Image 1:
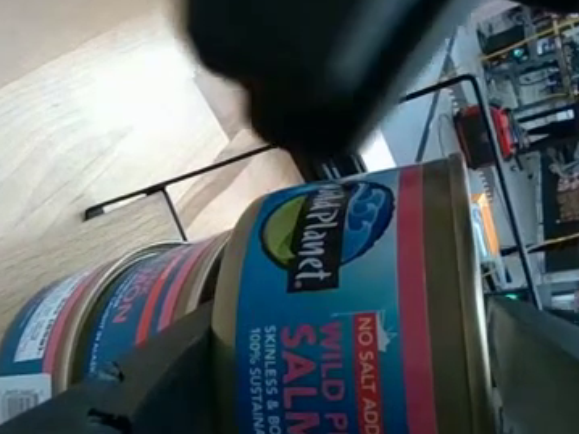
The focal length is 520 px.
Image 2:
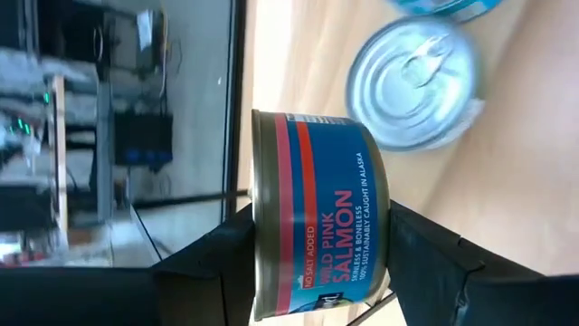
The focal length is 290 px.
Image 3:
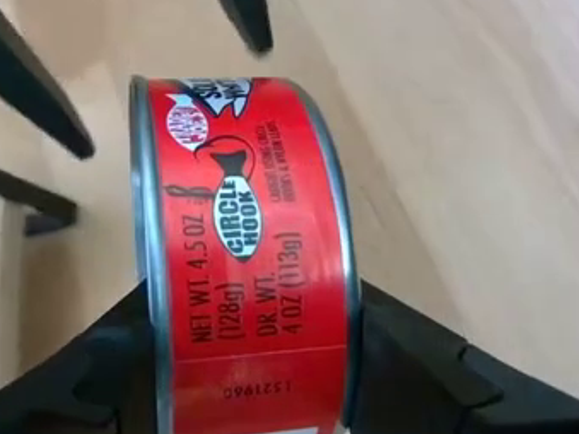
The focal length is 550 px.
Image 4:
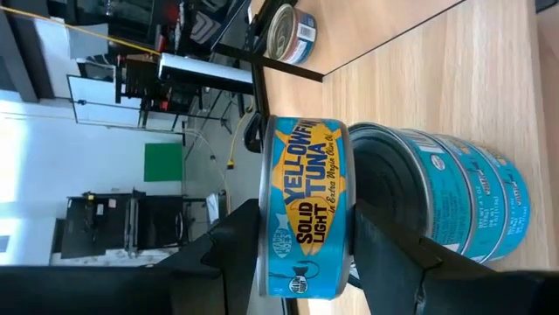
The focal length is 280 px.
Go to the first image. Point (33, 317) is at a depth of 5.9 inches.
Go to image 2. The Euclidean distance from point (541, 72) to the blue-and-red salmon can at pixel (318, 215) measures 8.2 inches.
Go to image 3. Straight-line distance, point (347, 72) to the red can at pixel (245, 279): 6.4 inches.
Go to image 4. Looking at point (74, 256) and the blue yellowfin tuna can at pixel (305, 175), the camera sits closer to the blue yellowfin tuna can at pixel (305, 175).
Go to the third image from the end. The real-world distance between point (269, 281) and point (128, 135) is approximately 118.4 inches.
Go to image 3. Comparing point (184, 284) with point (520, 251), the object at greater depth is point (520, 251).
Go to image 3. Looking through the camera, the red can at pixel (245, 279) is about 3.2 inches away.
